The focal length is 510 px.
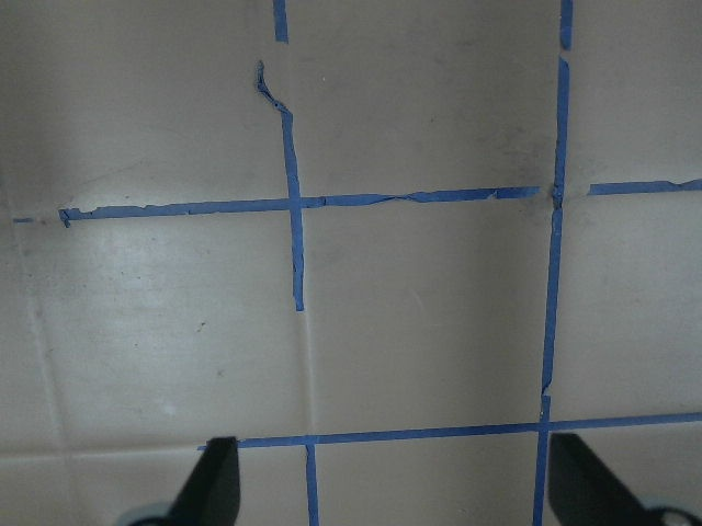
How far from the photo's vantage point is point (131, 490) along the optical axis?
1.693ft

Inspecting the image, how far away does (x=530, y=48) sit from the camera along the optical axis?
0.43m

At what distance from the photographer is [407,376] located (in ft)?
1.63

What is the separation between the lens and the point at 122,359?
482 mm

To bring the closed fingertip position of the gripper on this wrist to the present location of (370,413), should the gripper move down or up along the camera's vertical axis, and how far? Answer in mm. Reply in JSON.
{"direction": "down", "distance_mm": 93}

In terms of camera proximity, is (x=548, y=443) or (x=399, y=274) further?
(x=548, y=443)

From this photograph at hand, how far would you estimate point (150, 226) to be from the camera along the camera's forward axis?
17.80 inches

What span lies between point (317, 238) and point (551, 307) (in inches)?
9.12

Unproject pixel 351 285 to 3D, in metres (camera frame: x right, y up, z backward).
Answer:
(-0.006, -0.024, -0.472)

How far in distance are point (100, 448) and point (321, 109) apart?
396mm

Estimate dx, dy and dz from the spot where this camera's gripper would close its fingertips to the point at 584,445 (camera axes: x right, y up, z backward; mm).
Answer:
(50, 10, 24)

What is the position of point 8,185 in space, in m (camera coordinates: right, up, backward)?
(-0.305, 0.064, -0.439)

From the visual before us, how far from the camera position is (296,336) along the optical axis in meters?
0.48

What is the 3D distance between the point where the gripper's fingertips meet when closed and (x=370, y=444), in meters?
0.38

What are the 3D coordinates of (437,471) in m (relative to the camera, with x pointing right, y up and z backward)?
(0.082, -0.219, -0.523)

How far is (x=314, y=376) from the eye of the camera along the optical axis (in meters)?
0.49

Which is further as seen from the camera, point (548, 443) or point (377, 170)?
point (548, 443)

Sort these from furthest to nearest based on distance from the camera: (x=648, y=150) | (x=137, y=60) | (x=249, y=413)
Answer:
(x=249, y=413), (x=648, y=150), (x=137, y=60)

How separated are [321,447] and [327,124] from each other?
0.32 m

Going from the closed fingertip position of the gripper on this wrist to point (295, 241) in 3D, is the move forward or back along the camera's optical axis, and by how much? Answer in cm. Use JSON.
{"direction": "forward", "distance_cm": 30.0}

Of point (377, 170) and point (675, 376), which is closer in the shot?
point (377, 170)

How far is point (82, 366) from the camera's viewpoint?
482 millimetres

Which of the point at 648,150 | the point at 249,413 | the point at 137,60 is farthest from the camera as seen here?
the point at 249,413

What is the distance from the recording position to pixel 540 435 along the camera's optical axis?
51.7 centimetres

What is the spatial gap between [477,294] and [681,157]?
8.62 inches

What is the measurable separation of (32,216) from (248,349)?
22.4 cm

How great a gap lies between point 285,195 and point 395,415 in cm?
24.2
